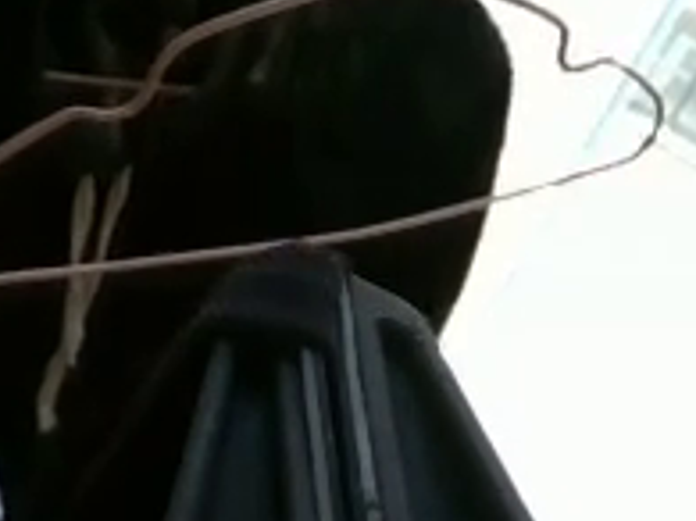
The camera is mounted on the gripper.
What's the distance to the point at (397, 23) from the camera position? 63.2 centimeters.
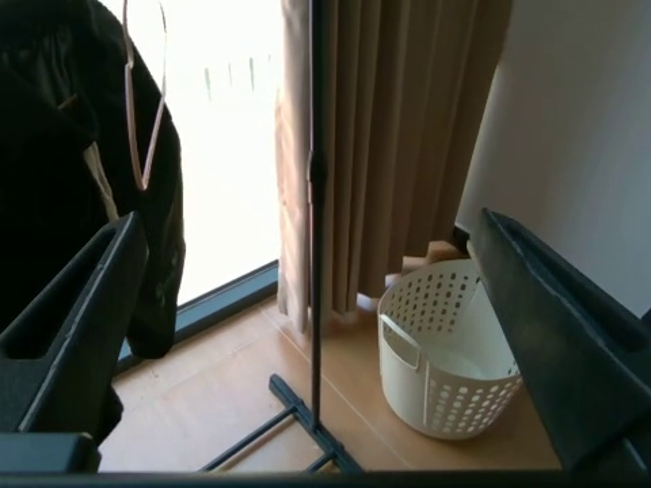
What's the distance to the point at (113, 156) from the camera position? 55.0 centimeters.
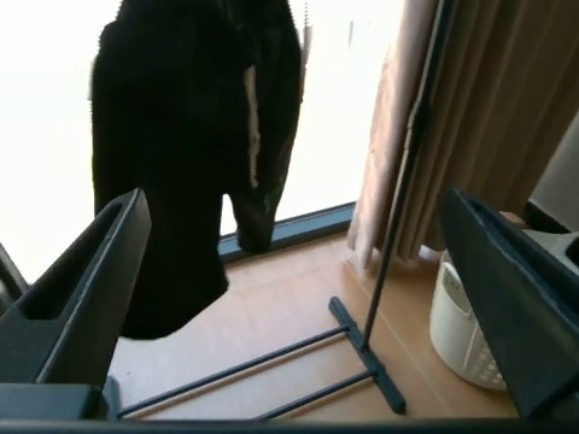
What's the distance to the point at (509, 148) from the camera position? 146.8 centimeters.
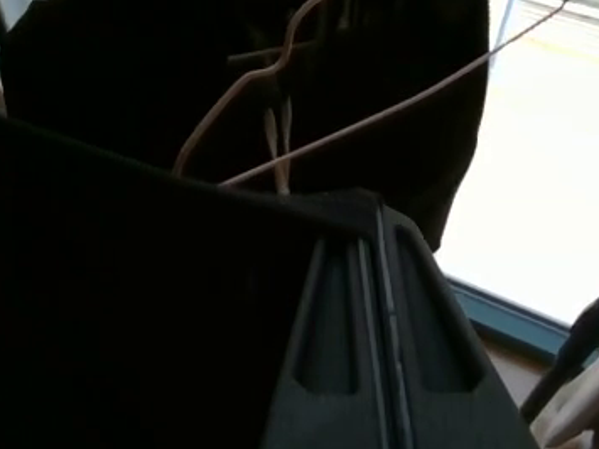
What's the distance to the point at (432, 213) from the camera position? 70.1 centimeters.
